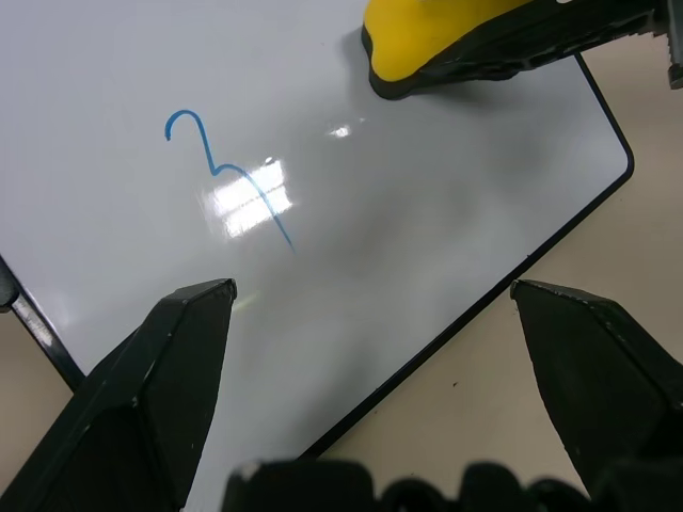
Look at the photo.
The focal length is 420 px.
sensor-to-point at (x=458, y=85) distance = 192 mm
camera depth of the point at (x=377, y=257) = 167 mm
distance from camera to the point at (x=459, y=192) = 185 mm
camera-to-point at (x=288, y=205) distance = 157 mm
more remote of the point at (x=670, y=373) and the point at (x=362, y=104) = the point at (x=362, y=104)
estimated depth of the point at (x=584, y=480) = 74 mm
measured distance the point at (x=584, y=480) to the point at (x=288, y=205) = 120 mm
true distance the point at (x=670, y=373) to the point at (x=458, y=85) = 161 mm
